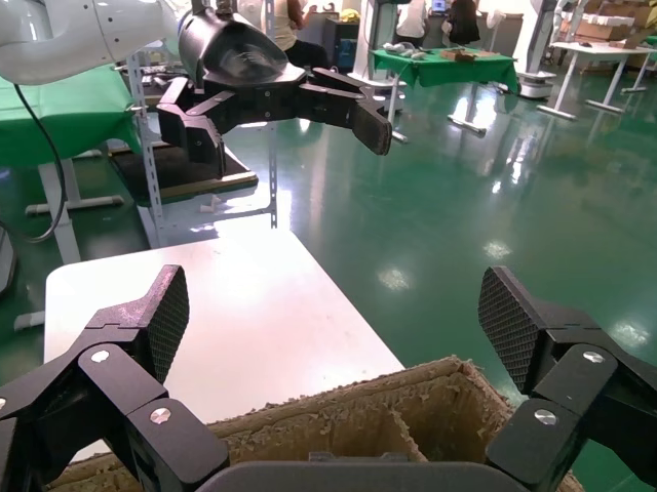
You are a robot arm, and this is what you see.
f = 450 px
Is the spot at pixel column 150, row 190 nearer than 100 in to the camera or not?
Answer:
Yes.
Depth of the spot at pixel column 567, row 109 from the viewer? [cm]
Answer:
Depth: 496.7 cm.
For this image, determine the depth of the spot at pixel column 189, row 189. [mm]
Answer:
1803 mm, roughly.
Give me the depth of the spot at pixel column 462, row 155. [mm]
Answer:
I'd say 3664 mm.
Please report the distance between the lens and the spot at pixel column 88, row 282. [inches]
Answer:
Maybe 37.1 in.
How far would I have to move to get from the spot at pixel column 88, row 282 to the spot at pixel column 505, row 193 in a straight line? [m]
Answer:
Approximately 2.793 m.
